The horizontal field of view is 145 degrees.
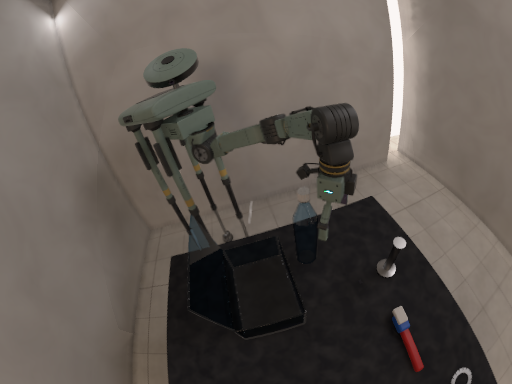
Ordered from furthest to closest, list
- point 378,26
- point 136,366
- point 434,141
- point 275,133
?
point 434,141 → point 378,26 → point 136,366 → point 275,133

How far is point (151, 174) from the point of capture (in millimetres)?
1687

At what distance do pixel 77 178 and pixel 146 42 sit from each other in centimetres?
111.8

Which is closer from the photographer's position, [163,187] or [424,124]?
[163,187]

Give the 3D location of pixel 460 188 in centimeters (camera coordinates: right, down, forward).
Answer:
(214.2, -3.7, 135.3)

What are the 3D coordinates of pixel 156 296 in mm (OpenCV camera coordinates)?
(-822, 863, 1384)

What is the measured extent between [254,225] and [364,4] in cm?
234.5

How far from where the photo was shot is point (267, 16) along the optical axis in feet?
3.667

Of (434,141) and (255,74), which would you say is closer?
(255,74)

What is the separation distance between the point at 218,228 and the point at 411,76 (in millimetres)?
2713

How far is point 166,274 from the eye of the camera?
1554 mm

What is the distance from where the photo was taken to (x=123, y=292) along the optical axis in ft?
4.040

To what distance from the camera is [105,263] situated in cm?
115.9

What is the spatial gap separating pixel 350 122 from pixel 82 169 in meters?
1.712

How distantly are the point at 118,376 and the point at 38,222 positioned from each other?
1.093 metres

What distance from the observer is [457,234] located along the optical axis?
1136mm

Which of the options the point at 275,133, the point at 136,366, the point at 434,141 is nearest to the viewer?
the point at 275,133

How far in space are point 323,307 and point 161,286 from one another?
1464 millimetres

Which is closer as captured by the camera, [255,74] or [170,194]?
[170,194]

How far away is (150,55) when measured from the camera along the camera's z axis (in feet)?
3.680

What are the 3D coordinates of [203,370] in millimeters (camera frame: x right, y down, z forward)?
(-144, 490, 392)

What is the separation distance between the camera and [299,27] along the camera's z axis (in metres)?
1.198

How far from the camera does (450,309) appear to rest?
32.9 cm
